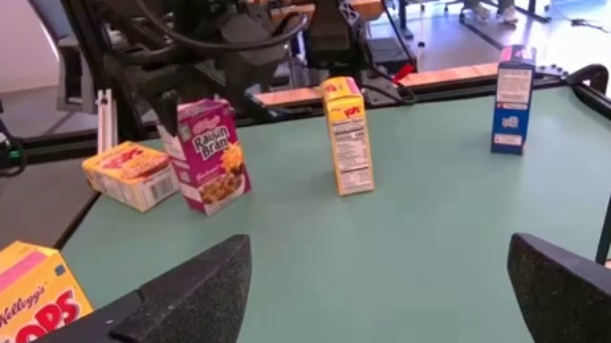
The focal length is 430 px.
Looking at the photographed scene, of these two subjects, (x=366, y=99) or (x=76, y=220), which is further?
(x=366, y=99)

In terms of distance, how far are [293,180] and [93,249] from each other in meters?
0.251

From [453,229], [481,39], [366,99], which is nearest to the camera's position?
[453,229]

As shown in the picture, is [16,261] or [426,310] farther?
[426,310]

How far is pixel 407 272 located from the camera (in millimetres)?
406

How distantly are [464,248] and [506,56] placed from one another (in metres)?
0.259

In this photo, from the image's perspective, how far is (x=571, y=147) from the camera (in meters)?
0.541

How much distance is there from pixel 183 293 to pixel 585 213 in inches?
18.86

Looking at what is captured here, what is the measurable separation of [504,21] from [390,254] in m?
4.170

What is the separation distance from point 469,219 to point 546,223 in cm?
8.0

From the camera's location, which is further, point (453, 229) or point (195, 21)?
point (453, 229)

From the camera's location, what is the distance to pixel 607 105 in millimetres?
598

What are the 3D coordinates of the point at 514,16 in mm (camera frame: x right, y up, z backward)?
(1998, 1480, -3945)

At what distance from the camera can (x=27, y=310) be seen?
303 millimetres

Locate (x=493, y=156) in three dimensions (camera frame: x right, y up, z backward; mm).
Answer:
(253, 20, -555)

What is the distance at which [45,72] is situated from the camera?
3.859 metres

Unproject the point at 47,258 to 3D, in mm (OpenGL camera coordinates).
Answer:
(-178, -61, -314)

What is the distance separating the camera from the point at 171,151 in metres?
0.501

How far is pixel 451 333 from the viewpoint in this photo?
34.2 centimetres

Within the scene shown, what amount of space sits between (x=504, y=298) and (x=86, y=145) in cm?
70.8

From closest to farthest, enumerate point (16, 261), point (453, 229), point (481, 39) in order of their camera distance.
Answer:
point (16, 261), point (453, 229), point (481, 39)

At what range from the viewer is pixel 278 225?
1.651 ft

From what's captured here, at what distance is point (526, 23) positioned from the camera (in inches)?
150.36
